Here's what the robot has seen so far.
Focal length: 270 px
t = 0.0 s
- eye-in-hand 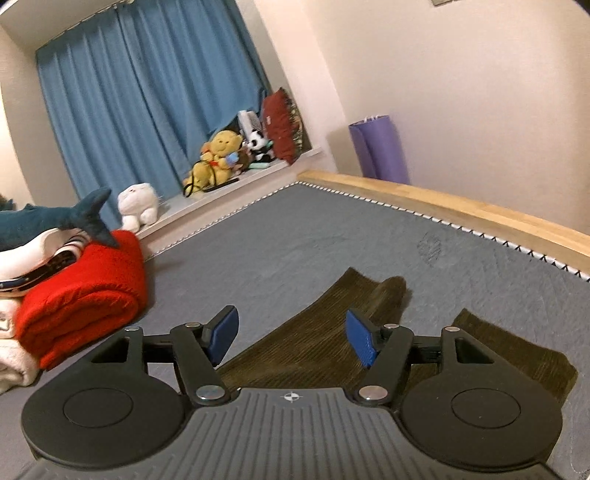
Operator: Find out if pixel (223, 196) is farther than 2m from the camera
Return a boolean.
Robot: False
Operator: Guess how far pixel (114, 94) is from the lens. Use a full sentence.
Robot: Pixel (114, 94) sits 1.44m from the camera.
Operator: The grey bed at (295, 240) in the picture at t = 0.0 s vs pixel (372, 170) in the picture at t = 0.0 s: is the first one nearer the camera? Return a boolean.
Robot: True
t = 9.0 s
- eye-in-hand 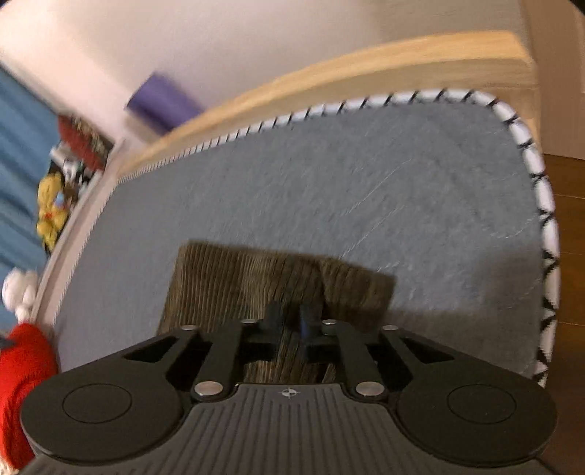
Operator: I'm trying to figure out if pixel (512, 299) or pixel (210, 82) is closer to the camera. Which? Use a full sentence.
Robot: Of the two, pixel (512, 299) and pixel (210, 82), the one nearest the camera is pixel (512, 299).
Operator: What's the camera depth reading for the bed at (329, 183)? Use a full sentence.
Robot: Measured from the camera, the bed at (329, 183) is 0.25m away.
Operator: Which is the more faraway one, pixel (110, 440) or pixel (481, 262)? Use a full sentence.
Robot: As for pixel (110, 440) and pixel (481, 262), the farther away is pixel (481, 262).
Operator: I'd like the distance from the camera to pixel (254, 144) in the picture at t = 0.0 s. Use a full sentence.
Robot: Pixel (254, 144) in the picture at t = 0.0 s appears at a camera distance of 1.47m.
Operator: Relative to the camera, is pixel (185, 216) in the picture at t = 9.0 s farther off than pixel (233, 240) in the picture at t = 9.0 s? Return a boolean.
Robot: True
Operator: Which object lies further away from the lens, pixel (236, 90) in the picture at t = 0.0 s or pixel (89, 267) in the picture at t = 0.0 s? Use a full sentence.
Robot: Between pixel (236, 90) in the picture at t = 0.0 s and pixel (89, 267) in the picture at t = 0.0 s, the object deeper in the scene is pixel (236, 90) in the picture at t = 0.0 s.
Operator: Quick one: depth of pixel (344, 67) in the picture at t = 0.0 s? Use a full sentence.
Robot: Pixel (344, 67) in the picture at t = 0.0 s sits 1.17m from the camera.
